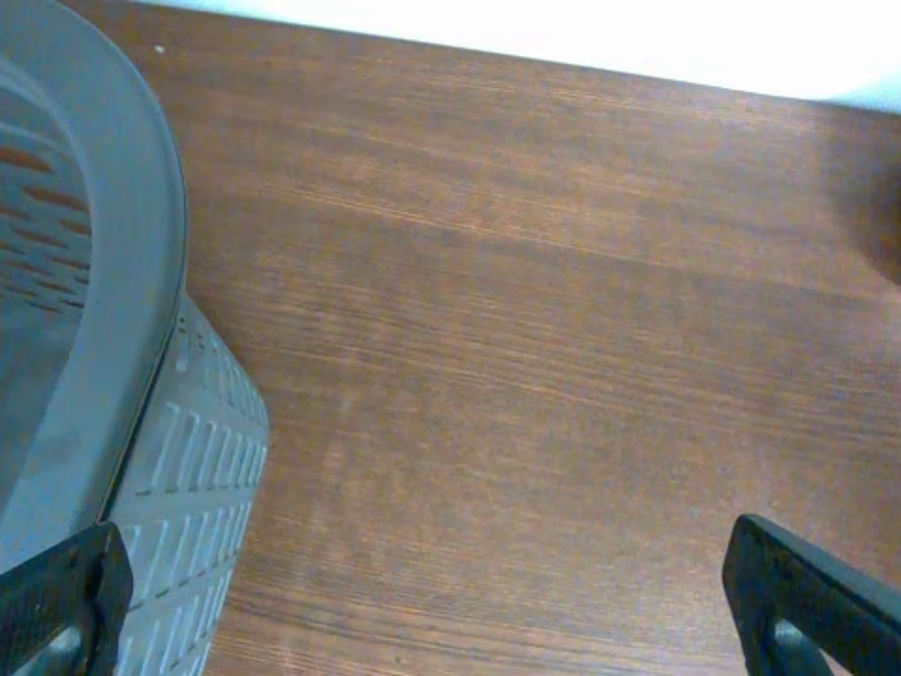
Q1. Estimate the distance from the fingertips to the grey perforated plastic basket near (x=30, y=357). (Unit: mm)
A1. About 383 millimeters

